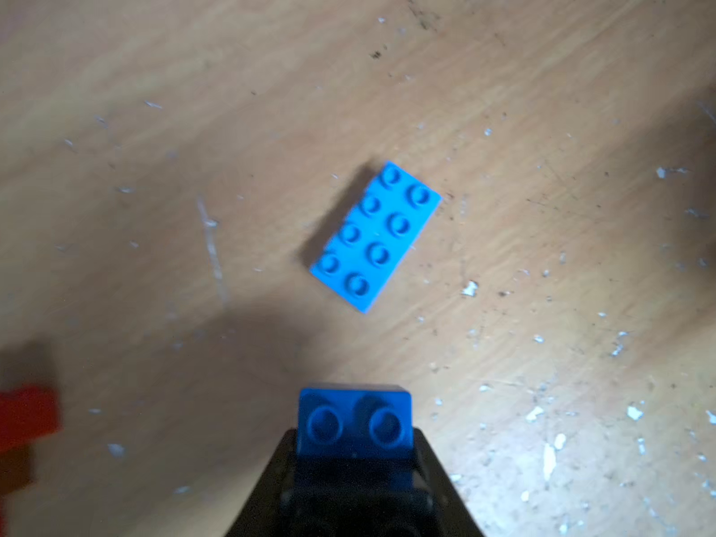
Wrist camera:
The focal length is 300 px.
Q: i need the depth for the spot at pixel x=442, y=470
Give it in cm. Use a full sentence.
A: The scene depth at the spot at pixel x=442, y=470 is 7.6 centimeters.
Q: does the camera sit more than 30 centimeters from the spot at pixel x=556, y=252
True or false?
A: False.
Q: I'm trying to tell which is farther from the camera, the spot at pixel x=296, y=493 or the spot at pixel x=595, y=204. Use a full sentence.
A: Of the pair the spot at pixel x=296, y=493 and the spot at pixel x=595, y=204, the one farther out is the spot at pixel x=595, y=204.
Q: Tell me the distance from the viewpoint to the spot at pixel x=506, y=276. Give it in cm. Use a full sentence.
A: Relative to the camera, the spot at pixel x=506, y=276 sits at a depth of 15.4 centimeters.
Q: How far is it from the spot at pixel x=451, y=104 over to the spot at pixel x=296, y=493, in cm? Use a full sentence.
A: Measured in 3D, the distance from the spot at pixel x=451, y=104 to the spot at pixel x=296, y=493 is 17.8 centimeters.
Q: Measure how far the spot at pixel x=556, y=252 and the spot at pixel x=442, y=470 are from each other. Give it in cm. Use a full sentence.
A: The spot at pixel x=442, y=470 lies at a distance from the spot at pixel x=556, y=252 of about 12.5 centimeters.
Q: What's the camera's distance to the spot at pixel x=451, y=104, in cm? Use a full sentence.
A: Judging by eye, the spot at pixel x=451, y=104 is 16.9 centimeters from the camera.
